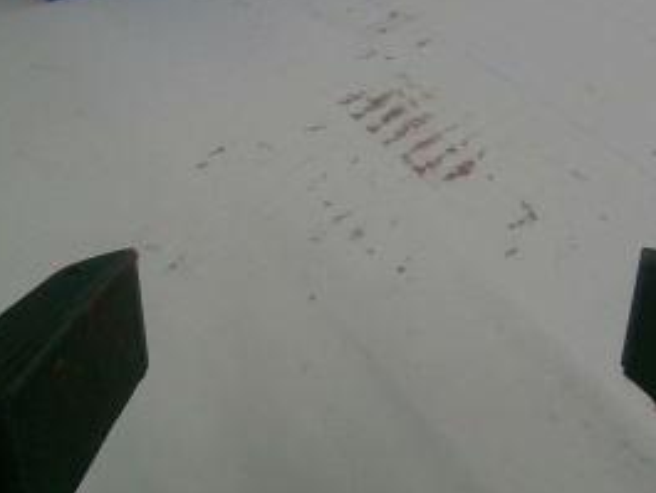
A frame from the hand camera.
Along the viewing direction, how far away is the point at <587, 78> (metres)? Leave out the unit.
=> 0.312
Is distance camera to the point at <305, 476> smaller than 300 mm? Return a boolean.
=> True
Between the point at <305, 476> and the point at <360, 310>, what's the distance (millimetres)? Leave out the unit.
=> 72
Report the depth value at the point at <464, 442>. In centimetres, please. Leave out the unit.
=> 20.0
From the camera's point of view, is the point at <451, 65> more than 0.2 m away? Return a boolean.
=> True
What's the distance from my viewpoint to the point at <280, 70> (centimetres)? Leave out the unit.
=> 33.9
